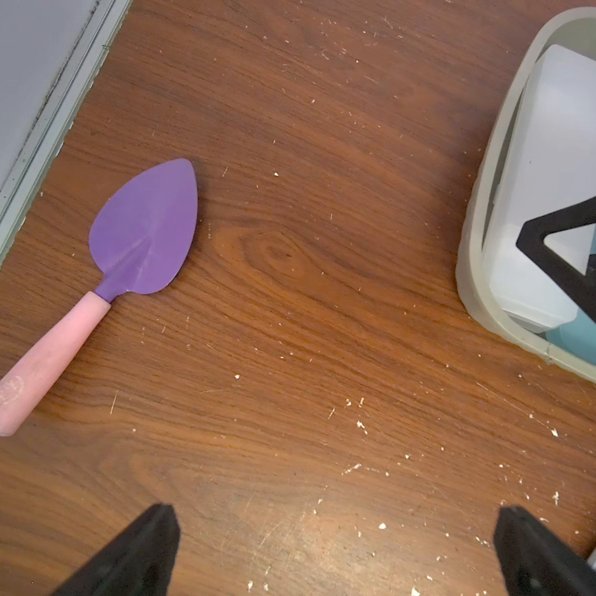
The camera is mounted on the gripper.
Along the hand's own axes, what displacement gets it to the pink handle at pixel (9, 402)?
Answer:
Shift 211 millimeters to the left, 56 millimeters down and 106 millimeters forward.
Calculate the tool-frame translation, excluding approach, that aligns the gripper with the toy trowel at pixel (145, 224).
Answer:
To center the toy trowel at pixel (145, 224) on the tool axis, the gripper moves 149 millimeters to the left and 29 millimeters up.
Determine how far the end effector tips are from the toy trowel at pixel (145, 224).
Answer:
Estimated at 251 millimeters.
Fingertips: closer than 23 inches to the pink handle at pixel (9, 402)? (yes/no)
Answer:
Yes.
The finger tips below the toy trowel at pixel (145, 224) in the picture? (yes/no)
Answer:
Yes.
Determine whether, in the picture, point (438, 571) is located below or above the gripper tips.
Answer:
Point (438, 571) appears below the gripper tips in the picture.
